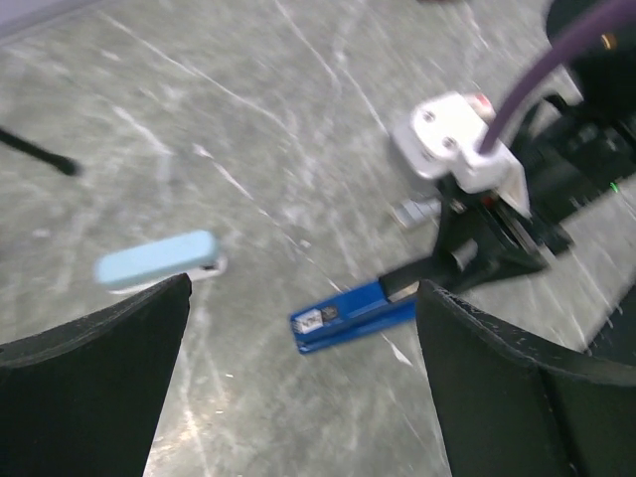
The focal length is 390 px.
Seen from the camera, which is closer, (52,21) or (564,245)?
(564,245)

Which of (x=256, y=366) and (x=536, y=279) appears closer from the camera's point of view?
(x=256, y=366)

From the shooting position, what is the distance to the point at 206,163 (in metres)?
0.43

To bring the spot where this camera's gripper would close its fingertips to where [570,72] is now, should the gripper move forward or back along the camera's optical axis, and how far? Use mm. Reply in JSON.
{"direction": "forward", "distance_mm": 29}

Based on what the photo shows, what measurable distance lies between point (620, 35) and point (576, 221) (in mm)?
335

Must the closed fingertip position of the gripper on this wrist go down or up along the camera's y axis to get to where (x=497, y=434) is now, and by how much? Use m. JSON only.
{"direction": "down", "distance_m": 0.023}

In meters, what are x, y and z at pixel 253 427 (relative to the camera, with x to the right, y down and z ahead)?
(-0.052, 0.153, 0.317)

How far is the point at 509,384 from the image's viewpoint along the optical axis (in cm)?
7.7

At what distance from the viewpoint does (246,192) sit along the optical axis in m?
0.41

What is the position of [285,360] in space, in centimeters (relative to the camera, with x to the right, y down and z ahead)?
(-2.7, 10.5, 34.2)

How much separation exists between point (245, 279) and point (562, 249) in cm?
26.0

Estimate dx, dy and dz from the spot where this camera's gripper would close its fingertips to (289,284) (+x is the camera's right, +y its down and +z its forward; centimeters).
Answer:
(-2.0, 2.4, 22.4)

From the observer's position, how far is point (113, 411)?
96 mm

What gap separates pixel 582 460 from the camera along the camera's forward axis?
6.0 centimetres

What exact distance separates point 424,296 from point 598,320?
347 mm

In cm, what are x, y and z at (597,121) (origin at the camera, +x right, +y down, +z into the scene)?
(15.4, -6.5, 21.0)

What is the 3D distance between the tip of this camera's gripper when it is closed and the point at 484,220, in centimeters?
14.3

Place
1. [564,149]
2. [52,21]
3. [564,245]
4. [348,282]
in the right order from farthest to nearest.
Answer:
[52,21]
[348,282]
[564,245]
[564,149]

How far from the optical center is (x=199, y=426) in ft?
1.03

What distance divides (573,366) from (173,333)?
0.12m

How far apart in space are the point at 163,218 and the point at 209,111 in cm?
14.8

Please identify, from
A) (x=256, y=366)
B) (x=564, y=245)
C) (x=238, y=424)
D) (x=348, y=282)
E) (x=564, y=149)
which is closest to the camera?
(x=564, y=149)

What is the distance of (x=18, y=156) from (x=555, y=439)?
0.52 m

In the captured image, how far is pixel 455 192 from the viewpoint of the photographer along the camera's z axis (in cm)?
19.5

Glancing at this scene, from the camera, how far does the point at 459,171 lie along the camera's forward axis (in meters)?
0.18

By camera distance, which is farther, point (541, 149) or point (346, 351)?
point (346, 351)

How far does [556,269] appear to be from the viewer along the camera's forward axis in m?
0.40
